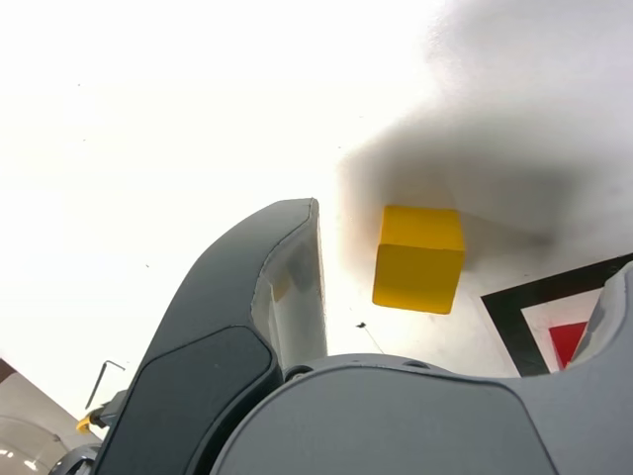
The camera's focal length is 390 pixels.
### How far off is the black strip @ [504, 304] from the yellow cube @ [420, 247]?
93 millimetres

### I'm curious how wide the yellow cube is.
39 millimetres

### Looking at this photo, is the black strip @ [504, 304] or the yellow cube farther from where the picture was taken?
the black strip

